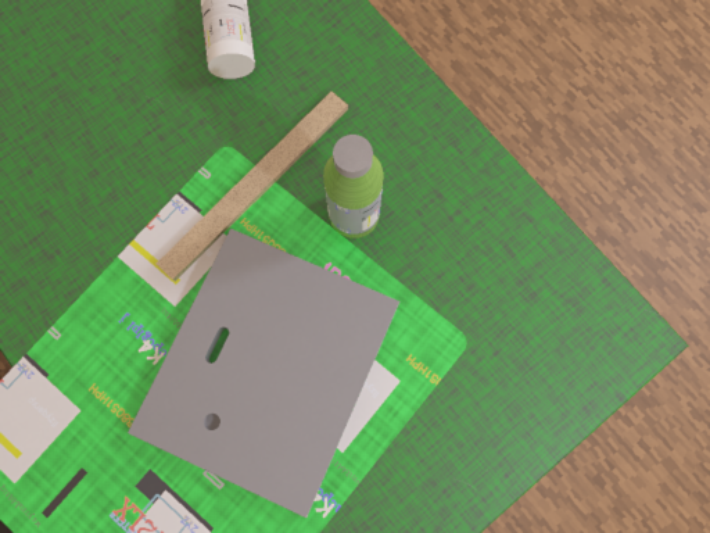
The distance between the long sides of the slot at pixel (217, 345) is 1 cm.
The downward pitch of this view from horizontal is 77 degrees.
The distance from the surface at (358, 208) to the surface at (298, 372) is 16 cm.
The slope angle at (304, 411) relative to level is 0 degrees.
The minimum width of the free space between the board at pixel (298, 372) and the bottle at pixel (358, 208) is 4 cm.
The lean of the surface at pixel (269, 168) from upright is 89 degrees.
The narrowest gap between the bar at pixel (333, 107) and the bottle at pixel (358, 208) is 6 cm.
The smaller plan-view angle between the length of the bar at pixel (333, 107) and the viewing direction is 44 degrees.
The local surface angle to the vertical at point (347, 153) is 90 degrees.
